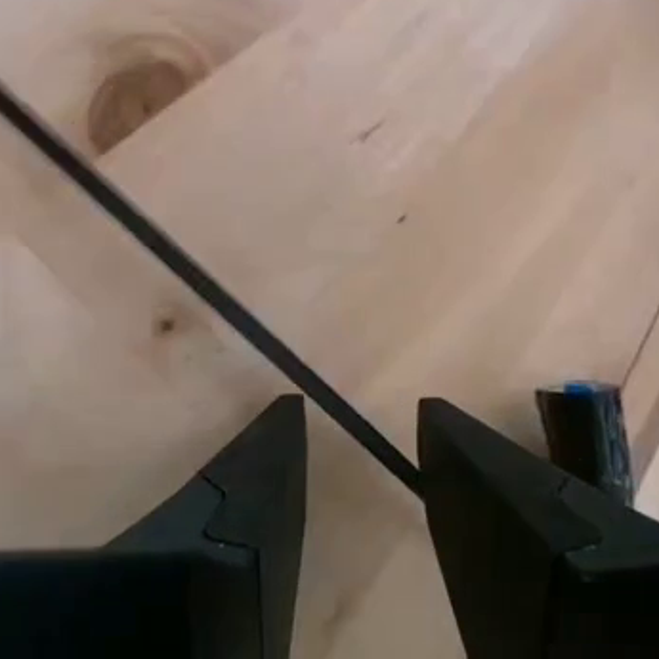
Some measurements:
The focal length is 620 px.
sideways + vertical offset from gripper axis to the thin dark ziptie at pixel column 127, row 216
0.042 m to the left / 0.036 m up.
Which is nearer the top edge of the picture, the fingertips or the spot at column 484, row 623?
The fingertips.
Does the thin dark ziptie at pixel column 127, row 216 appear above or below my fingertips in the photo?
Above.
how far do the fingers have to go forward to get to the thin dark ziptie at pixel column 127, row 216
0.010 m.
